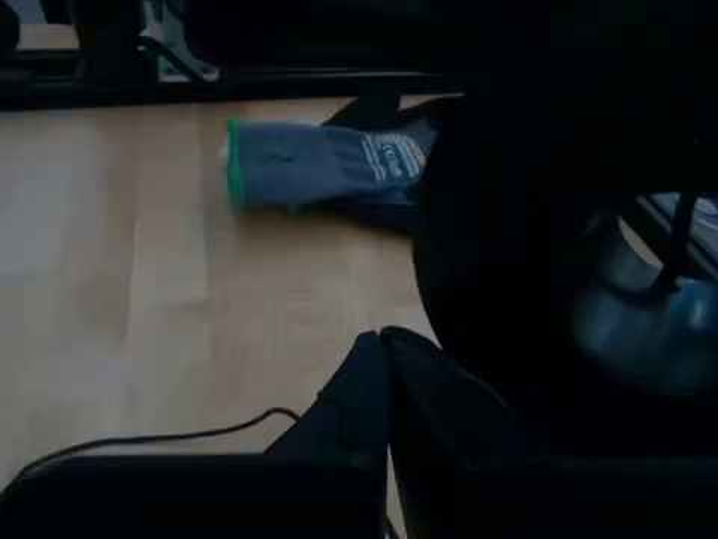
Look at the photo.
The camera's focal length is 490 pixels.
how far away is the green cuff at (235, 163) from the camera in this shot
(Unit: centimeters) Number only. 31.1
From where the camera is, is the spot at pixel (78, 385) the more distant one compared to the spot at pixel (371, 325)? no
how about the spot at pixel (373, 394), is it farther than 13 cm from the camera no
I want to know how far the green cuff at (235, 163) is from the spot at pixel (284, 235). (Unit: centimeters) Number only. 5.6
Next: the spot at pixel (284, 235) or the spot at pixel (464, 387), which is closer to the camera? spot at pixel (464, 387)
